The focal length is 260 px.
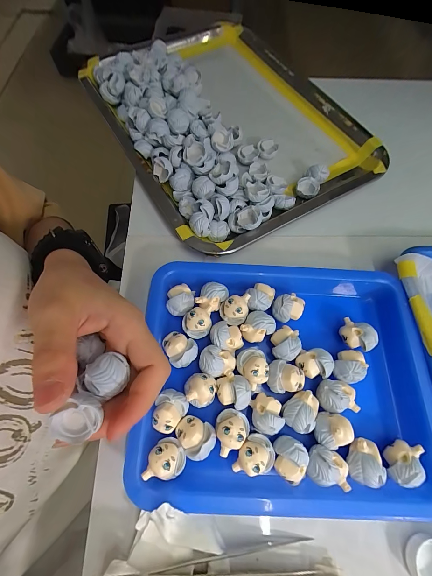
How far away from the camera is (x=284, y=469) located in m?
0.18

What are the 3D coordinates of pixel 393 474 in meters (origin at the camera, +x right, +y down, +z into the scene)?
(0.122, 0.127, 0.179)

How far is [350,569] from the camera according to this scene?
17.4 cm

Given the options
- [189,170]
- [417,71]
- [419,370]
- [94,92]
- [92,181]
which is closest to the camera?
[419,370]

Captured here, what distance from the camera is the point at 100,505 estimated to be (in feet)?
0.60

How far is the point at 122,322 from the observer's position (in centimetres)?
15.2

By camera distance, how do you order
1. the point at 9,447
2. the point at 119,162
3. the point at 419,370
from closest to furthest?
the point at 9,447 < the point at 419,370 < the point at 119,162

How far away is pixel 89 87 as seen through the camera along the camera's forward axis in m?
0.33

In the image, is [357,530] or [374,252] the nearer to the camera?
[357,530]

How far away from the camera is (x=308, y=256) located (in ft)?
0.89

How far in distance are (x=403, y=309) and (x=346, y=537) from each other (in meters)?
0.17

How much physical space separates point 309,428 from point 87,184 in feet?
6.11

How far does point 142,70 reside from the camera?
0.31m

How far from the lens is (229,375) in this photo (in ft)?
0.65

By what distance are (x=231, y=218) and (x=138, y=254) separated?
101mm

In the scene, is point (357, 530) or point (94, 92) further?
point (94, 92)

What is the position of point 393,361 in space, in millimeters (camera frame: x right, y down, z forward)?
(149, 62, 218)

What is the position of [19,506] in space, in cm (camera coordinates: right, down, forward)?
(-12.8, 14.2, 16.9)

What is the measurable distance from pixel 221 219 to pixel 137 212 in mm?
92

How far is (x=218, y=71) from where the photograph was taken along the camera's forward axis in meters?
0.42

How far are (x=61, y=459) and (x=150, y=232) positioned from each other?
20.7 cm

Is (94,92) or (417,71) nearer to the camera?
(94,92)

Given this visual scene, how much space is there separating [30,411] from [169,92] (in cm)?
35.4
